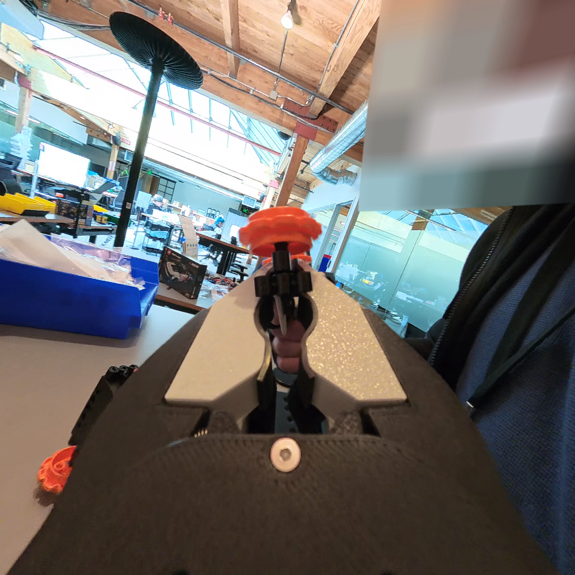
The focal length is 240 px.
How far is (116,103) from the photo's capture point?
4.802 metres

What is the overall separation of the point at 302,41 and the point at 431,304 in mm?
3659

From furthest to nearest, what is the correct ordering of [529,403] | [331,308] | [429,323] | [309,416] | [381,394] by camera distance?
[429,323] → [309,416] → [529,403] → [331,308] → [381,394]

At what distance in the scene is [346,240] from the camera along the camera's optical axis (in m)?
4.333

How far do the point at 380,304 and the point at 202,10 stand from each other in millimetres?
4484

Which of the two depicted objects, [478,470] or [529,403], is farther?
[529,403]

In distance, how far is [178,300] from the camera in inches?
62.70

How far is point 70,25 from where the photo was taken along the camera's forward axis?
3.021m

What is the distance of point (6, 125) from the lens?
483.3 centimetres

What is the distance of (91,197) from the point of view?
2663 mm

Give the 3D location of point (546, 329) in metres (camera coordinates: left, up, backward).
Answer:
(-0.207, -0.033, -0.193)

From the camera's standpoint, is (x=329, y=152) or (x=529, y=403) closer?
(x=529, y=403)

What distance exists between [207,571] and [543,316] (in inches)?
11.33

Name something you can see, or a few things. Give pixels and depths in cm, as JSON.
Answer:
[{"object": "blue bin", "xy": [71, 298], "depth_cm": 36.8}, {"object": "orange toothed wheel", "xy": [280, 230], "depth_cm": 9.9}]

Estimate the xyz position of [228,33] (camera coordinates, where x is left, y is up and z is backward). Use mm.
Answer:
(653, 2829, -2689)

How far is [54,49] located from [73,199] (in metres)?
3.822

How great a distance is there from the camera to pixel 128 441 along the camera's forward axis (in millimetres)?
55

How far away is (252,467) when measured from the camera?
47mm
